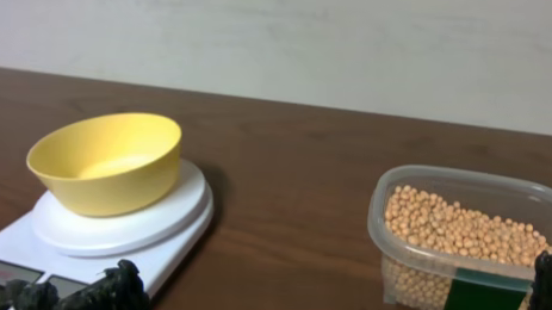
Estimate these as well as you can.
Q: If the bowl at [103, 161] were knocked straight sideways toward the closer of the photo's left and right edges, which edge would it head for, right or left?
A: left
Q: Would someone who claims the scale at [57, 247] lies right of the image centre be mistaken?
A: yes
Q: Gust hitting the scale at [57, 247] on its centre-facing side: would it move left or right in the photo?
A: left
